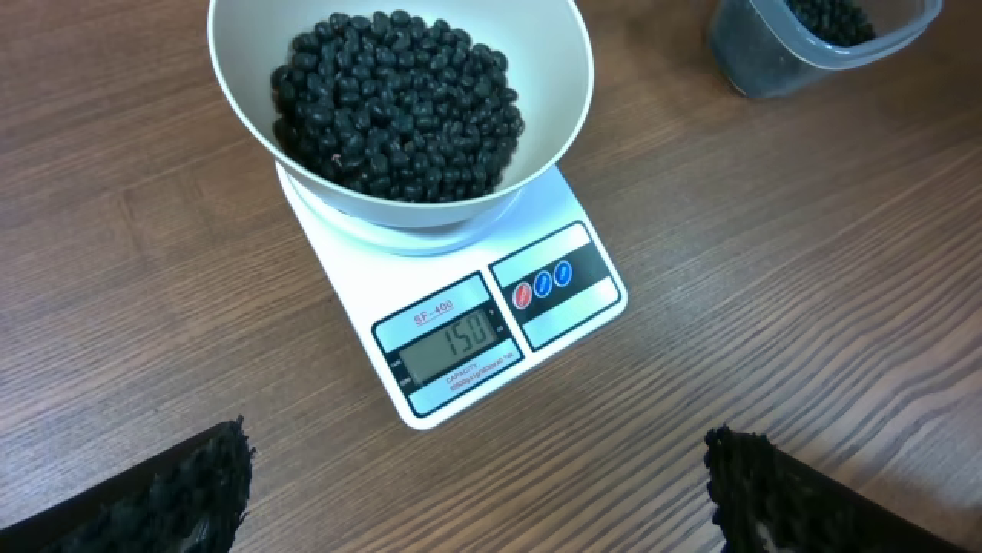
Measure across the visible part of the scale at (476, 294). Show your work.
True size ≈ 15.0 cm
Edge pixels: (342, 304), (567, 184)
Size in the image = sqrt((567 - 342)^2 + (304 - 184)^2) = 255 px
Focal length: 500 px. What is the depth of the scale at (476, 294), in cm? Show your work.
Distance from the camera = focal length * true size / size in the image = 500 * 15.0 / 255 = 29.4 cm
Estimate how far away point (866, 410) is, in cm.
33.8
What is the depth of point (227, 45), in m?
0.207
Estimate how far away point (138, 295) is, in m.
0.257
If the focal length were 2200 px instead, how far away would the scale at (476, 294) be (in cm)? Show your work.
Distance from the camera = focal length * true size / size in the image = 2200 * 15.0 / 255 = 129.4 cm
